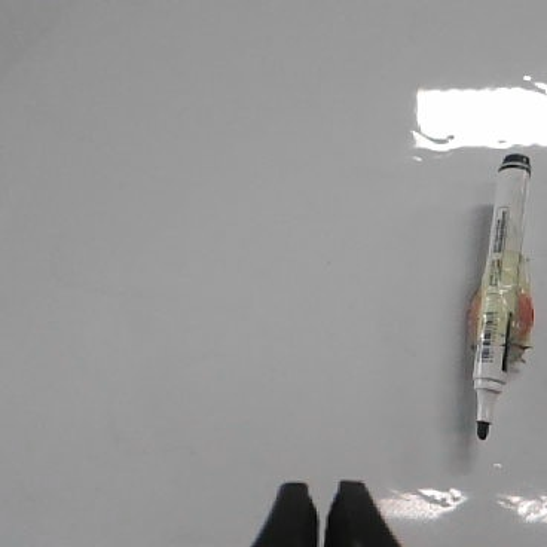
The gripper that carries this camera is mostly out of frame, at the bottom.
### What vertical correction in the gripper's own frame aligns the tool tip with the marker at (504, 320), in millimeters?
42 mm down

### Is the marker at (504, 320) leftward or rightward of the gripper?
Right

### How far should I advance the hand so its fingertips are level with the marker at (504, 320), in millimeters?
216 mm

